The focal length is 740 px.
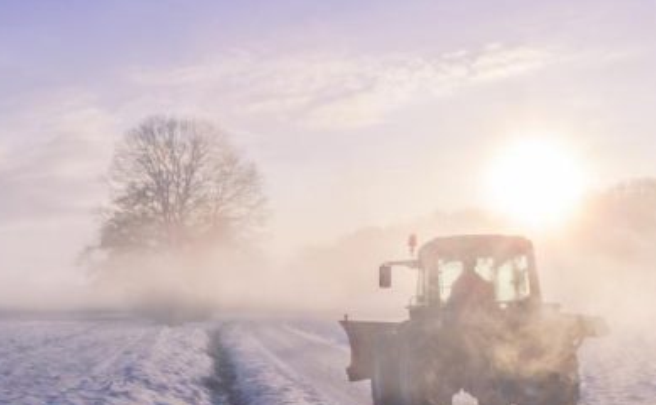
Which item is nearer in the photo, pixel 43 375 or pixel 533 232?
pixel 43 375

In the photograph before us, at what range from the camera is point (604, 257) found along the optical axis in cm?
5310

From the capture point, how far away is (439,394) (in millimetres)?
10329

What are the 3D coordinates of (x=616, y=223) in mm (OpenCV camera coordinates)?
(23362, 1740, 61037)

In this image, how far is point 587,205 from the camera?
6884cm

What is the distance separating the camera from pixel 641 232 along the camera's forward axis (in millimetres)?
57254

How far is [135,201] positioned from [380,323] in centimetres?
3317

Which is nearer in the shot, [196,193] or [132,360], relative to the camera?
[132,360]

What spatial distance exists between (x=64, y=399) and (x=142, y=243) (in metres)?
31.8

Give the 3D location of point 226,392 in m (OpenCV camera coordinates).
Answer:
(-2.15, 4.03, 15.62)

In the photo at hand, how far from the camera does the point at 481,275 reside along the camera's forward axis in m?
11.6

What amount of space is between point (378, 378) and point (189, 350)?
12.1 m

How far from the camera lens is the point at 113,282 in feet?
149

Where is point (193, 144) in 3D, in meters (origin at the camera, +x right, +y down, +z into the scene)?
(-8.28, -3.55, 45.35)

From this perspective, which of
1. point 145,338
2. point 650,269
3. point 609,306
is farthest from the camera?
point 650,269

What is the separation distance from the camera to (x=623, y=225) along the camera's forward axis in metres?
60.0

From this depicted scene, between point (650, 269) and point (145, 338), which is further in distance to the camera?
point (650, 269)

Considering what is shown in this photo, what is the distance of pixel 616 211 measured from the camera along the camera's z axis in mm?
64925

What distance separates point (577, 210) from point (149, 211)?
132 feet

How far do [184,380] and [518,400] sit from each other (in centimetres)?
800

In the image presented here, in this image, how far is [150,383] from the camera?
1455 cm

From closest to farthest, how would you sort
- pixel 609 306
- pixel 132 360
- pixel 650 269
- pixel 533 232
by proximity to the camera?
pixel 132 360, pixel 609 306, pixel 650 269, pixel 533 232

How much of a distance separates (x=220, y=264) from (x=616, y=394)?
32.8 m
